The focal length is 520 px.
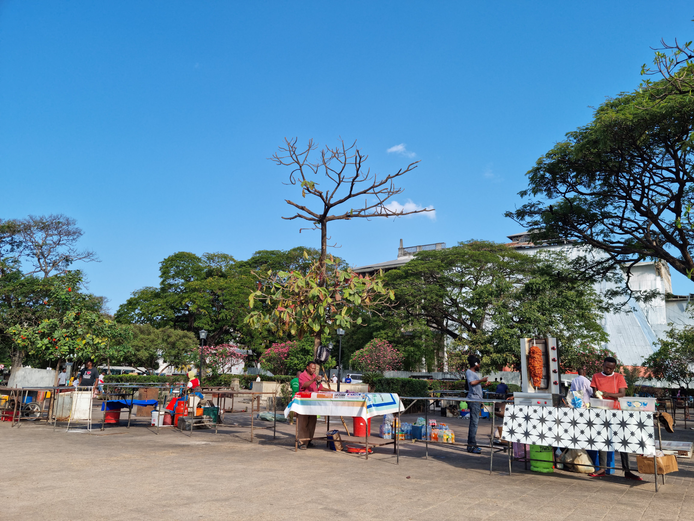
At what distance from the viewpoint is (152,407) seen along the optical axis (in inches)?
695

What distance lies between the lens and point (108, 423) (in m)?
13.6

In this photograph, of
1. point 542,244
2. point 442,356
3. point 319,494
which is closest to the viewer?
point 319,494

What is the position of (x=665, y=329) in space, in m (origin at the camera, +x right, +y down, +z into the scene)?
(28.37, 6.16, 45.97)

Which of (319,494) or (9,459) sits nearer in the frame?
(319,494)

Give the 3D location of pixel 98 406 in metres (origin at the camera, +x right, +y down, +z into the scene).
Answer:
(-9.94, 5.83, 20.62)

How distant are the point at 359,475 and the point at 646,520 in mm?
3345

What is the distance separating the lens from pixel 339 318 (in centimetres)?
866

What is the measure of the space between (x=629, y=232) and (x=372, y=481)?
45.2 ft

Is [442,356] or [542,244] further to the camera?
[442,356]

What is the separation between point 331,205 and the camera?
31.4 ft

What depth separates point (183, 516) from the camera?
15.0 feet

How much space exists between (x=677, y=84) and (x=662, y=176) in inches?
332

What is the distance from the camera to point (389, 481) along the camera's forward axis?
646cm

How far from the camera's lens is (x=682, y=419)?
20844 mm

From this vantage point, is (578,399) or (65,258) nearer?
(578,399)

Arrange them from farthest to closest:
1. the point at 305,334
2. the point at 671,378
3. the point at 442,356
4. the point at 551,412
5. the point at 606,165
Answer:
1. the point at 442,356
2. the point at 671,378
3. the point at 606,165
4. the point at 305,334
5. the point at 551,412

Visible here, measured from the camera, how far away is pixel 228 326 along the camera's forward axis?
1698 inches

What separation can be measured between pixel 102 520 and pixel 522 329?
25951 millimetres

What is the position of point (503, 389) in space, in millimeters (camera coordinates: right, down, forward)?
(4671, 3848, 15367)

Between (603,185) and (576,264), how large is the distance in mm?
4023

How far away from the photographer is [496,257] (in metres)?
34.9

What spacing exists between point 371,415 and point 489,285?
79.8 ft
